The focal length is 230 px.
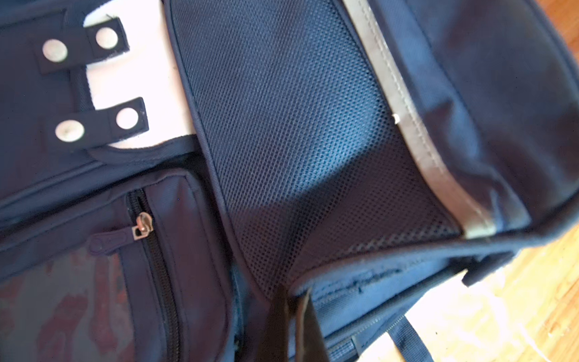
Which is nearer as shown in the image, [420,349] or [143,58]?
[143,58]

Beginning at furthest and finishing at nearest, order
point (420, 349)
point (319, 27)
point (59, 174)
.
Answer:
1. point (420, 349)
2. point (59, 174)
3. point (319, 27)

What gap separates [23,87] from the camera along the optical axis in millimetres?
142

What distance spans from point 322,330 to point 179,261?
9.1 centimetres

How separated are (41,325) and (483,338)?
15.00 inches

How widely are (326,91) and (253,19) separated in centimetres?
6.6

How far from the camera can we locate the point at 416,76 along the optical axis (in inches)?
3.44

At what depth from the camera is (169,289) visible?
0.471 feet

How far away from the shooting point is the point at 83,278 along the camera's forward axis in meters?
0.145

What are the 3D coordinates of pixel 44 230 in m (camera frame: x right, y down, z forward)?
(-0.150, 0.028, 0.141)

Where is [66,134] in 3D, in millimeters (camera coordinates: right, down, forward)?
(-133, -26, 135)

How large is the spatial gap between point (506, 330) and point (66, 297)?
1.307 ft

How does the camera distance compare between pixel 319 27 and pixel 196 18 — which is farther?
pixel 196 18

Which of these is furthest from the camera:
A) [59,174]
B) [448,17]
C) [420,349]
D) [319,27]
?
[420,349]

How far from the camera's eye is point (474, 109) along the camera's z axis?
81 millimetres

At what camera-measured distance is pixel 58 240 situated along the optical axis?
0.469 feet

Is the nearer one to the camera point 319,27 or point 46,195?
point 319,27

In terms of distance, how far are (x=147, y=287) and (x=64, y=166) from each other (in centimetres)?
8.5

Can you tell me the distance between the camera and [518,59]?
0.075 metres

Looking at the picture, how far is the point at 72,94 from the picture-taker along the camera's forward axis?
0.471ft

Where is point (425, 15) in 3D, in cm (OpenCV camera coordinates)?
(5.7, -6.5, 9.2)

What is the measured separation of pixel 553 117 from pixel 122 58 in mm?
216

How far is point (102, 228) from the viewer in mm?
144
